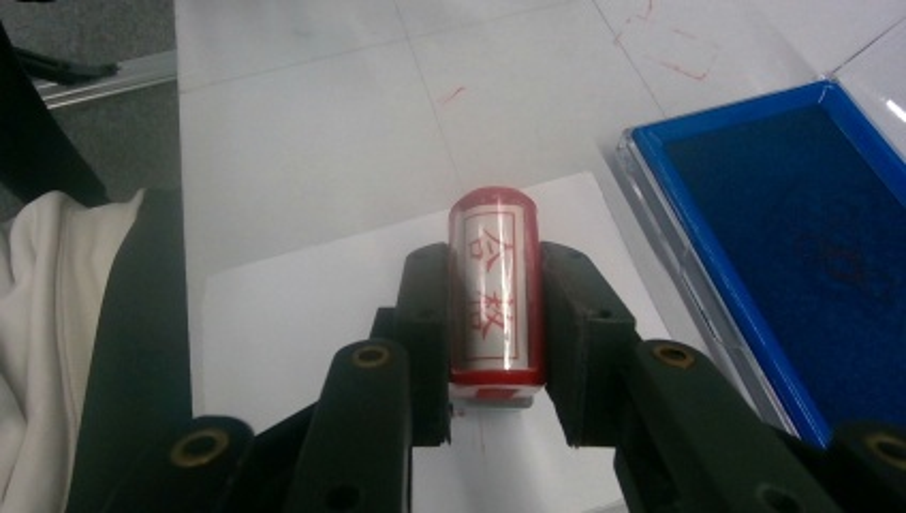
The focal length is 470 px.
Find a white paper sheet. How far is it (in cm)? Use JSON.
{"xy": [289, 311], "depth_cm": 15.9}
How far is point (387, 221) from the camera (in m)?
0.18
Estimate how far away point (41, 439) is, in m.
0.20
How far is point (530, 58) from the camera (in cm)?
20.9
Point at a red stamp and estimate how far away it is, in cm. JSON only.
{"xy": [492, 291], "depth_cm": 9.3}
